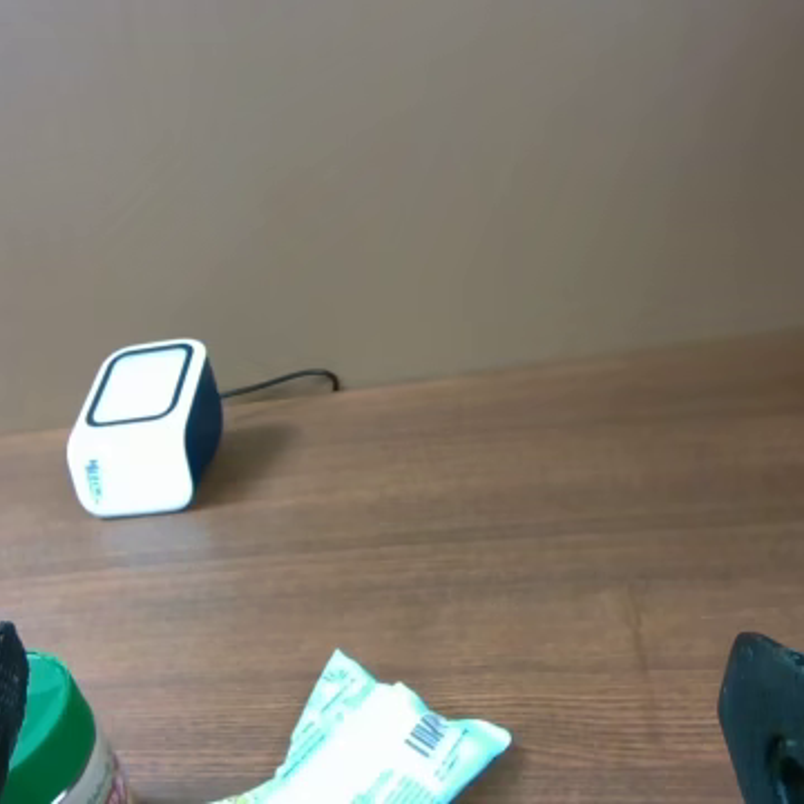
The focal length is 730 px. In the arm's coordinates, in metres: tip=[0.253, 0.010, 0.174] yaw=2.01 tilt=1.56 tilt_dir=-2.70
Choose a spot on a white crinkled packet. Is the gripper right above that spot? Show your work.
White crinkled packet: at (383, 751)
Spot straight below the gripper: below the picture
Gap right in the picture ≈ -0.026 m
Gap up in the picture ≈ 0.115 m
Picture right, in the arm's axes = (cos(yaw), sin(yaw)) = (cos(2.01), sin(2.01)) = (-0.425, 0.905)
Picture up, in the arm's axes = (-sin(yaw), cos(yaw)) = (-0.905, -0.425)
Move = gap right × picture right + gap up × picture up = -0.026 × (-0.425, 0.905) + 0.115 × (-0.905, -0.425) = (-0.093, -0.072) m
New position = tip + move = (0.253, 0.010) + (-0.093, -0.072) = (0.160, -0.062) m
Length of the move = √((-0.093)² + (-0.072)²) = 0.118 m
Lined up (within 0.02 m)? 0.118 ≥ 0.02, so no
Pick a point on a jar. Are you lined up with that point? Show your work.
Jar: at (63, 771)
Spot straight below the gripper: below the picture
Gap right in the picture ≈ -0.122 m
Gap up in the picture ≈ 0.086 m
Picture right, in the arm's axes = (cos(yaw), sin(yaw)) = (cos(2.01), sin(2.01)) = (-0.425, 0.905)
Picture up, in the arm's axes = (-sin(yaw), cos(yaw)) = (-0.905, -0.425)
Move = gap right × picture right + gap up × picture up = -0.122 × (-0.425, 0.905) + 0.086 × (-0.905, -0.425) = (-0.026, -0.147) m
New position = tip + move = (0.253, 0.010) + (-0.026, -0.147) = (0.227, -0.137) m
Length of the move = √((-0.026)² + (-0.147)²) = 0.149 m
Lined up (within 0.02 m)? 0.149 ≥ 0.02, so no
